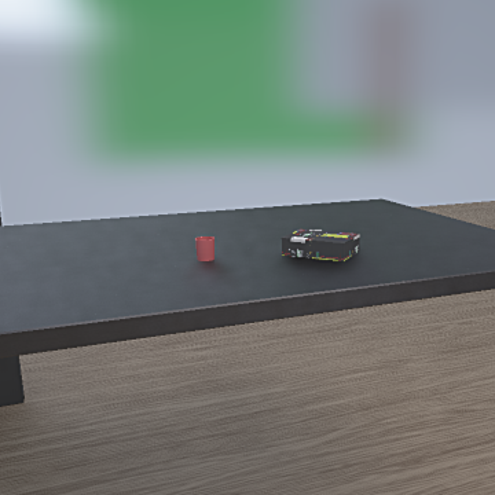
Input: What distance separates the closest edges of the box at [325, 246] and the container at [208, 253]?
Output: approx. 10.8 centimetres
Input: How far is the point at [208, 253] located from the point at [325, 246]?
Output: approx. 18.5 centimetres
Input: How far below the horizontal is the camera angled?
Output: approx. 13 deg
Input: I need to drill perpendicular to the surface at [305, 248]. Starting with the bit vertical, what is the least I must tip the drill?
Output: approx. 90 deg
